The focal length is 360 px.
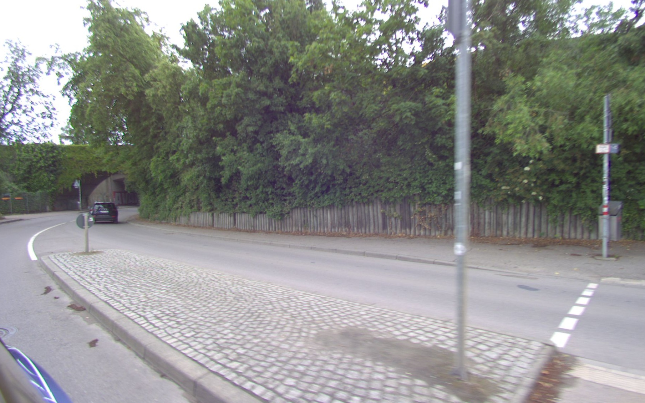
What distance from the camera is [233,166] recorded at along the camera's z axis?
15.2m

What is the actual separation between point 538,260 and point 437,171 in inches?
156

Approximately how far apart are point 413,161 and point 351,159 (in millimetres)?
2169

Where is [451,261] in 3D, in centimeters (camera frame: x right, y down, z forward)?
(303, 137, 839)

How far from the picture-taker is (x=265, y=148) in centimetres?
1434

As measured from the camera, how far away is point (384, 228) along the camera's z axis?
12584mm

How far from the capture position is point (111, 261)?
7.90 m

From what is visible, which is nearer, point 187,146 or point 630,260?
point 630,260

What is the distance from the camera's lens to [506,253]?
886 centimetres

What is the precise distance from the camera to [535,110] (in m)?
8.63

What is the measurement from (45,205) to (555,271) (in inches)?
2030

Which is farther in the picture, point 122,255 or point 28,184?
point 28,184

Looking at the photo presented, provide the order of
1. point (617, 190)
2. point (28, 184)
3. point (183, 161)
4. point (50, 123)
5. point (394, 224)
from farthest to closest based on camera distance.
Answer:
1. point (28, 184)
2. point (50, 123)
3. point (183, 161)
4. point (394, 224)
5. point (617, 190)

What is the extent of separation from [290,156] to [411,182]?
446 centimetres

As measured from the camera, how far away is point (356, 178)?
1286 centimetres

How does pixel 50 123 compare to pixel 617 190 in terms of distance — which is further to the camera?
pixel 50 123

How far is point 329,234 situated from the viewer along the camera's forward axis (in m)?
13.6

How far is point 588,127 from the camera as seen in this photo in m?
8.96

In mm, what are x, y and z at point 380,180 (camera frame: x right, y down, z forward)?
(1994, -693, 12180)

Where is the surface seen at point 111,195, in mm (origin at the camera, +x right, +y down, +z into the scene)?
(-35759, -920, 60130)

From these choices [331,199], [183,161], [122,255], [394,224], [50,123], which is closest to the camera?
[122,255]

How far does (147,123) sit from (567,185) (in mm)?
22487

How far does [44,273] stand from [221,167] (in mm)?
10471
